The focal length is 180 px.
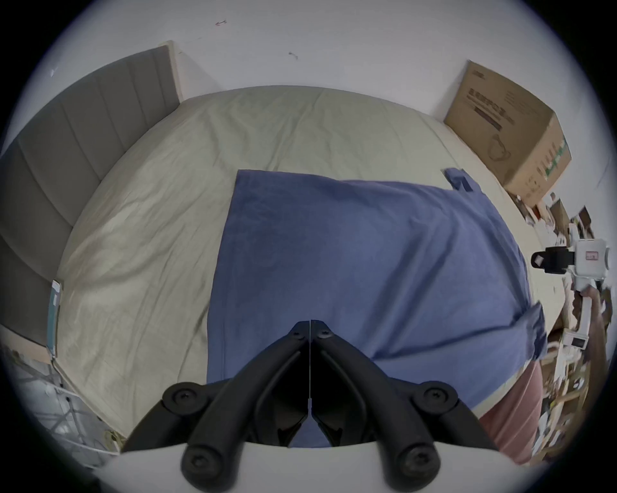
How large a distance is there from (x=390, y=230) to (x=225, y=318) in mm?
234

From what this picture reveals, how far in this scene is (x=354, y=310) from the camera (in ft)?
0.600

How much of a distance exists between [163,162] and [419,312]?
1.750 ft

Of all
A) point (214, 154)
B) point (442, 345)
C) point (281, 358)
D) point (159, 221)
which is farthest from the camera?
point (214, 154)

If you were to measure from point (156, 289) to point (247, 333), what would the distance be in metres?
0.128

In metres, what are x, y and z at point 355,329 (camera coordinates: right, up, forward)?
(0.049, -0.085, 0.173)

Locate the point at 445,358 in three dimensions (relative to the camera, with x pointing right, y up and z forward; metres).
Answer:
(0.171, -0.140, 0.158)

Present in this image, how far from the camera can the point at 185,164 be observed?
0.925 ft

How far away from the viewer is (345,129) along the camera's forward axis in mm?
389

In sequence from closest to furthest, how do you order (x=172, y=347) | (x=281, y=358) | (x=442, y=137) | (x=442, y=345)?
(x=281, y=358), (x=172, y=347), (x=442, y=345), (x=442, y=137)

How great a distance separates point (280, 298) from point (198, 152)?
1.131 feet

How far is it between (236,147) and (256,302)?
303 mm

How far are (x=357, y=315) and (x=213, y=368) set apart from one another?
0.515ft

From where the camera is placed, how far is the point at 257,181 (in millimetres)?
263

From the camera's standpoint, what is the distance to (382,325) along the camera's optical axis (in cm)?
17.4

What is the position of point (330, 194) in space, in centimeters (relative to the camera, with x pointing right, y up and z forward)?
(3.2, 7.7, 25.8)

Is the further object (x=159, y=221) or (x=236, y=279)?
(x=159, y=221)

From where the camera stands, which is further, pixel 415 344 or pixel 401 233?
pixel 401 233

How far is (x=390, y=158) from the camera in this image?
341 millimetres

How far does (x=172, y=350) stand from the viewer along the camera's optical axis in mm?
138

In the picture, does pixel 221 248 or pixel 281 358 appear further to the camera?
pixel 221 248

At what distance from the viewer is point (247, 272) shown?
0.630ft

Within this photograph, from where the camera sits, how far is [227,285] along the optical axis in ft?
0.597
